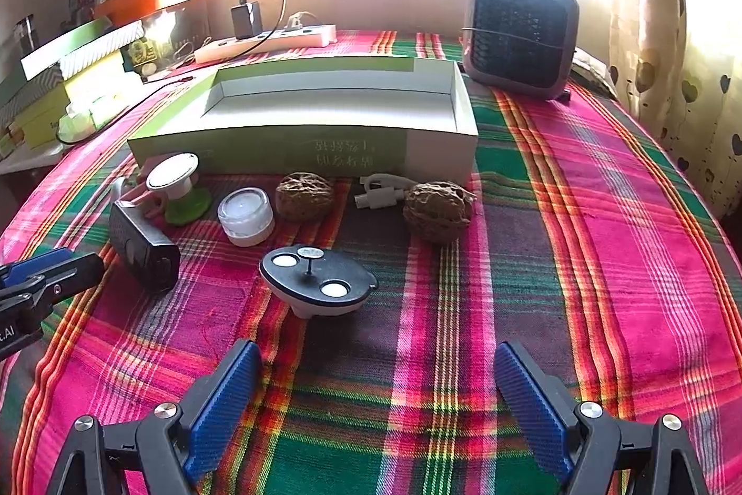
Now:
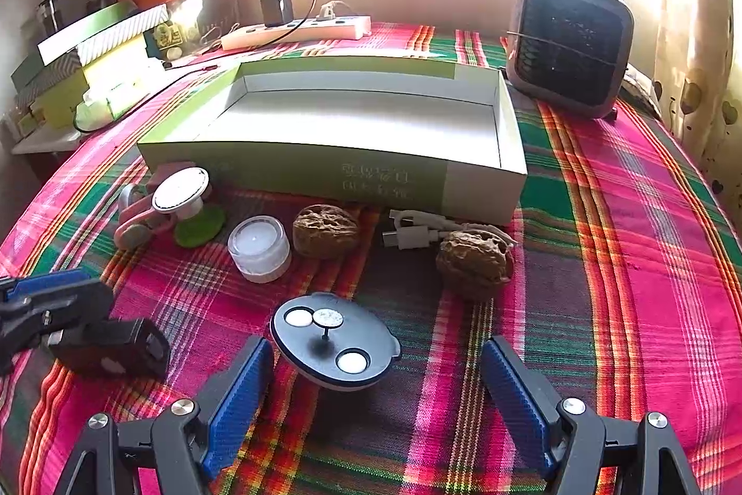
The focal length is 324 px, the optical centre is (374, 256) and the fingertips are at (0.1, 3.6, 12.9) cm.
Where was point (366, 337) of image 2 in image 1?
[346, 271]
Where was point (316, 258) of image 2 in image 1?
[297, 220]
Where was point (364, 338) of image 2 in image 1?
[343, 273]
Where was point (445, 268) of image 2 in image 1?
[411, 215]
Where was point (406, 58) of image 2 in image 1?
[369, 57]
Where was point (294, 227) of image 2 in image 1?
[276, 192]
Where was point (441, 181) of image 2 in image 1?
[403, 147]
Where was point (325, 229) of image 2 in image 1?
[304, 190]
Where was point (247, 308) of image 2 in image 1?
[236, 268]
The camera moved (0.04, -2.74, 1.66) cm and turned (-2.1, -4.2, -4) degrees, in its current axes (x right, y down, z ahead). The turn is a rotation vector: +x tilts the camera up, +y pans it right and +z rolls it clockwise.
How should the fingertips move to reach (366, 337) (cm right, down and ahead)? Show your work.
In image 1: (346, 271)
Lens distortion: small
Corrected for the turn = (346, 271) rotated by (2.1, 4.2, 4) degrees = (369, 258)
Shift in y = 258 − 337 = -79 px
Pixels from centre = 258 − 256 = 2 px
Depth = (focal length × move down − pixels from centre × move ahead) ÷ shift = (324 × (-2.74) − 2 × 1.66) ÷ (-79) = (-887.76 − 3.32) ÷ (-79) = -891.08 ÷ (-79) = 11.3 cm
Right of the camera = (x − centre x) × depth ÷ focal length = (366 − 374) × 11.3 ÷ 324 = -0.3 cm
Down from the camera = (y − centre y) × depth ÷ focal length = (337 − 256) × 11.3 ÷ 324 = 2.8 cm
From the fingertips = (right, down, depth) − fingertips = (-0.3, 2.8, 11.3) − (0.1, 3.6, 12.9) = (-0.4, -0.8, -1.6) cm
Would closing now pinch that exact spot? maybe
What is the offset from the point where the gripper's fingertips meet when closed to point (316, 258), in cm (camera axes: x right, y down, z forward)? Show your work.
In image 1: (297, 220)
Lens distortion: small
Corrected for the turn = (297, 220) rotated by (2.1, 4.2, 4) degrees = (324, 204)
Shift in y = 204 − 258 = -54 px
Pixels from centre = 204 − 256 = -52 px
Depth = (focal length × move down − pixels from centre × move ahead) ÷ shift = (324 × (-2.74) − (-52) × 1.66) ÷ (-54) = (-887.76 − (-86.32)) ÷ (-54) = -801.44 ÷ (-54) = 14.8 cm
Right of the camera = (x − centre x) × depth ÷ focal length = (316 − 374) × 14.8 ÷ 324 = -2.6 cm
Down from the camera = (y − centre y) × depth ÷ focal length = (258 − 256) × 14.8 ÷ 324 = 0.1 cm
From the fingertips = (right, down, depth) − fingertips = (-2.6, 0.1, 14.8) − (0.1, 3.6, 12.9) = (-2.7, -3.5, 1.9) cm
Would closing now pinch that exact spot? no
